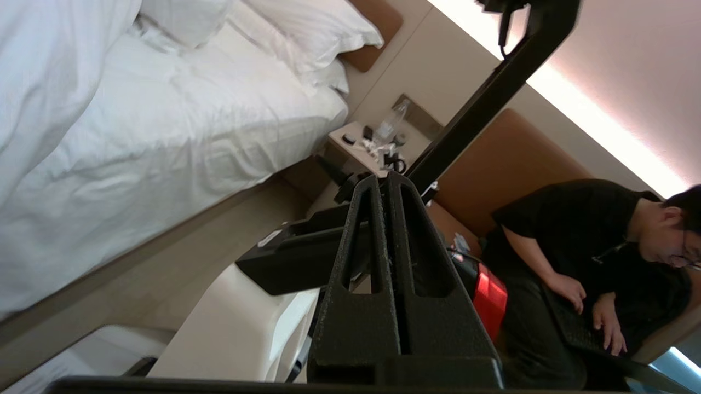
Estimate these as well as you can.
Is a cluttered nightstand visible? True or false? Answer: True.
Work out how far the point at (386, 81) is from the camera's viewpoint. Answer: About 1.64 m.
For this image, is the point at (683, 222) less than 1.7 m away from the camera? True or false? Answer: True.
